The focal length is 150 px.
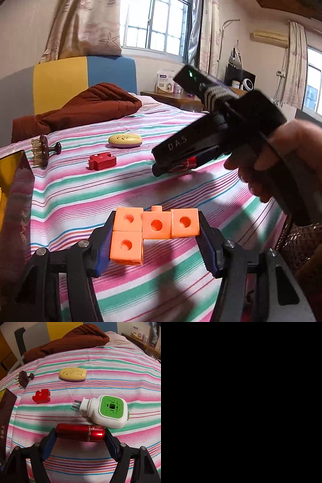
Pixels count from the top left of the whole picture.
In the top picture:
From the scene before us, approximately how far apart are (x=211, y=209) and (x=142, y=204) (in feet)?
0.297

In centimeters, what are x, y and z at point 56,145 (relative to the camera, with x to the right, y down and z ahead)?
(-21.7, -3.6, 26.3)

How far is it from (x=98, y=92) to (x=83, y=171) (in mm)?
511

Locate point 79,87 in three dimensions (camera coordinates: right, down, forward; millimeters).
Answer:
(-518, -484, 798)

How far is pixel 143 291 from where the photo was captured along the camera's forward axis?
89 millimetres

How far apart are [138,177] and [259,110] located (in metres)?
0.189

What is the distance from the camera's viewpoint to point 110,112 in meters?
0.479

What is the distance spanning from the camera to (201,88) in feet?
0.433

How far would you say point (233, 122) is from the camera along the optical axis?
11.2 cm

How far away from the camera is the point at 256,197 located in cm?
21.5

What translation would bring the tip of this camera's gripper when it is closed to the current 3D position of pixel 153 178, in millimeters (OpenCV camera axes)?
(-8, -17, 109)

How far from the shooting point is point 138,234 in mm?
91

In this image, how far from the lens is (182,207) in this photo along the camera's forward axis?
18.6 centimetres

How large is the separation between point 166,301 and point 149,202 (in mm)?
122

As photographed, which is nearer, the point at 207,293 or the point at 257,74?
the point at 207,293

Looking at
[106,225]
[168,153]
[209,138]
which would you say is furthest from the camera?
[168,153]

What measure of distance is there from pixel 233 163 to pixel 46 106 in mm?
1013

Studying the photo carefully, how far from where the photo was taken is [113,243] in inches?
3.32

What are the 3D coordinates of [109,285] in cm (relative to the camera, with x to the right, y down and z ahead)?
(-4.2, 10.1, 8.8)

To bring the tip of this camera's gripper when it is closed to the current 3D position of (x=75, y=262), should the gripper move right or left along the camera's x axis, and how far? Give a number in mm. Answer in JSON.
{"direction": "left", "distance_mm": 37}

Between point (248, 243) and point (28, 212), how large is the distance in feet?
0.899

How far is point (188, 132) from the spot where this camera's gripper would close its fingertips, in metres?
0.077

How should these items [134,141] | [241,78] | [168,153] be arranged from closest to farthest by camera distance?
[168,153] → [134,141] → [241,78]

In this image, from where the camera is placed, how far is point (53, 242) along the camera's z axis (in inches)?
4.58

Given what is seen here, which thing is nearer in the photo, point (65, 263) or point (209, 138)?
point (65, 263)

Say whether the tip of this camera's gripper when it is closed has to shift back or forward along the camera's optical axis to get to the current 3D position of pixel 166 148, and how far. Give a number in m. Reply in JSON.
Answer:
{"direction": "forward", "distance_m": 0.023}
